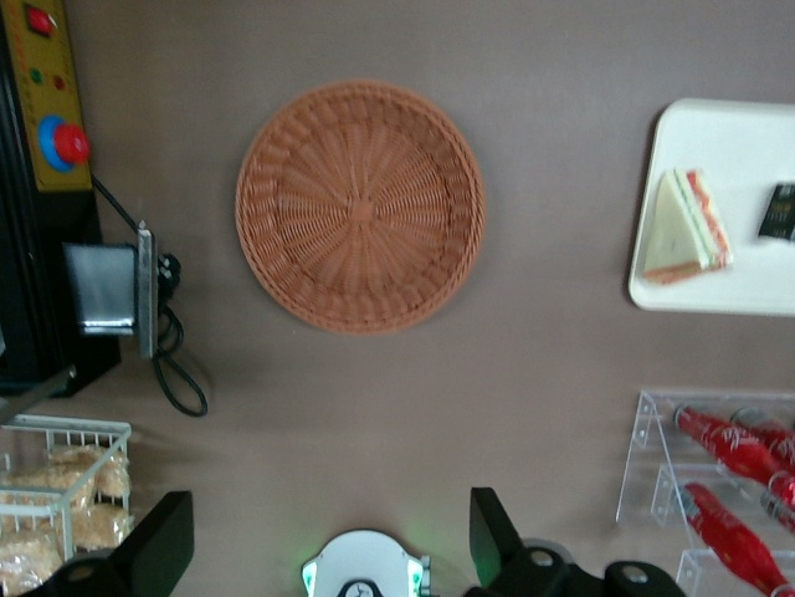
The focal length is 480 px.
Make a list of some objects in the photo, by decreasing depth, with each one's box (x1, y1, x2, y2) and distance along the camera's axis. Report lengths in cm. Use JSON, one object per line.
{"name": "clear acrylic rack", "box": [616, 391, 795, 597], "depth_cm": 72.5}
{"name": "plastic-wrapped bread", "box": [72, 504, 133, 551], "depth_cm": 66.5}
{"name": "plastic-wrapped bread", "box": [48, 445, 130, 497], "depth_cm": 66.4}
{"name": "plastic-wrapped bread", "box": [0, 464, 96, 532], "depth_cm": 62.8}
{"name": "white rectangular tray", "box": [629, 98, 795, 316], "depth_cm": 61.4}
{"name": "round wicker basket", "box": [236, 81, 484, 335], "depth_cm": 60.7}
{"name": "red bottle", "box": [673, 405, 795, 507], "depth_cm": 59.6}
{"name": "sandwich", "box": [643, 169, 733, 285], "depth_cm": 57.4}
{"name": "white wire basket", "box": [0, 414, 132, 561], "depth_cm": 56.4}
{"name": "red bottle", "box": [679, 483, 795, 597], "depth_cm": 54.5}

